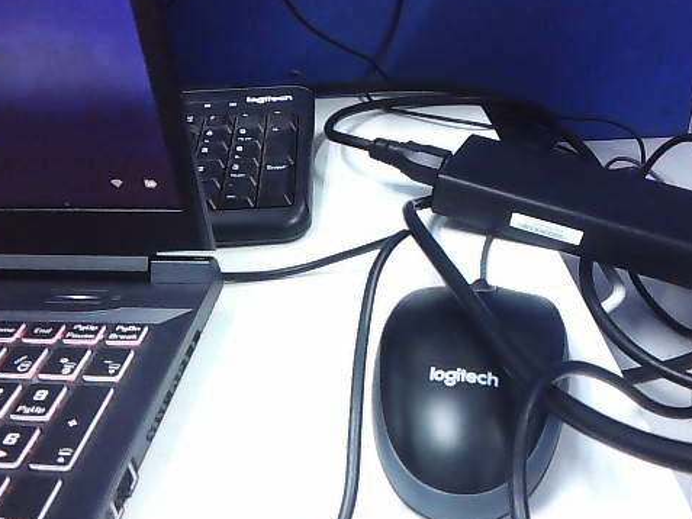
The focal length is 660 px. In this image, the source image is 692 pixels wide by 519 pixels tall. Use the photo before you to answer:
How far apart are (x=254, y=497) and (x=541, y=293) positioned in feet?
0.482

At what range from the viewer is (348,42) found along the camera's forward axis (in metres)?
0.530

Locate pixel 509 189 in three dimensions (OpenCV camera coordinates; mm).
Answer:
(77, -33, 310)

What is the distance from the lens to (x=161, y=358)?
9.18 inches

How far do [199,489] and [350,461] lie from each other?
47 mm

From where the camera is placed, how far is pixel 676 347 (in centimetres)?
33.8

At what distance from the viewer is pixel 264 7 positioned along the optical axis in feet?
1.695

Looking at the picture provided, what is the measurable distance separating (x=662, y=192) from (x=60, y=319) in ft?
0.911

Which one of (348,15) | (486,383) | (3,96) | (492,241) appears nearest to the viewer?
(486,383)

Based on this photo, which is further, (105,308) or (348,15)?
(348,15)

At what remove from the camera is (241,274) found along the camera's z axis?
11.83 inches

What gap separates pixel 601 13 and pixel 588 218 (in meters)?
0.299

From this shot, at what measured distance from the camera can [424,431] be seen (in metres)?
0.181

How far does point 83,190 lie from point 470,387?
6.48 inches

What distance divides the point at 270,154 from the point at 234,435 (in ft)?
0.613

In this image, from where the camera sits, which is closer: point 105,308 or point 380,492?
point 380,492

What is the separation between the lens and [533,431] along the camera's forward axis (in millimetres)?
177

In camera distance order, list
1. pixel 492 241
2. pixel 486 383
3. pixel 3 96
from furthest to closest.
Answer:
pixel 492 241 → pixel 3 96 → pixel 486 383

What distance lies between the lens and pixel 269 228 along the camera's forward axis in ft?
1.067

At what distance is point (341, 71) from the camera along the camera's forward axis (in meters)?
0.543

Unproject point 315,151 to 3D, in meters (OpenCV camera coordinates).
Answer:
(-0.019, -0.068, 0.421)

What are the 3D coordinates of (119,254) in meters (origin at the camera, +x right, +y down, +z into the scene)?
(-0.091, -0.002, 0.270)

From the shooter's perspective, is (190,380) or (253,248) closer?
(190,380)
